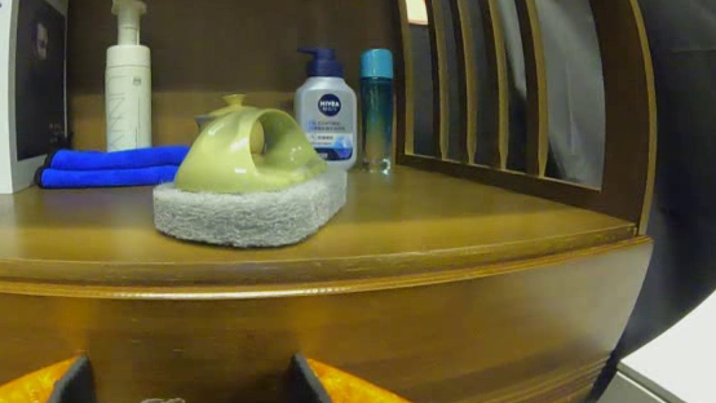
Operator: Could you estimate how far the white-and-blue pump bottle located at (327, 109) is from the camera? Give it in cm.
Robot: 40.7 cm
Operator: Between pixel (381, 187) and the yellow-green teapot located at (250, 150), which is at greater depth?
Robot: pixel (381, 187)
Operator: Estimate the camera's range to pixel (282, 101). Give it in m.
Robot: 0.487 m
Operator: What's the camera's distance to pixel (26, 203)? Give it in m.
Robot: 0.198 m
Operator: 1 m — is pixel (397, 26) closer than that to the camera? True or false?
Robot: true
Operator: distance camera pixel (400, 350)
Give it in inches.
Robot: 6.2 in
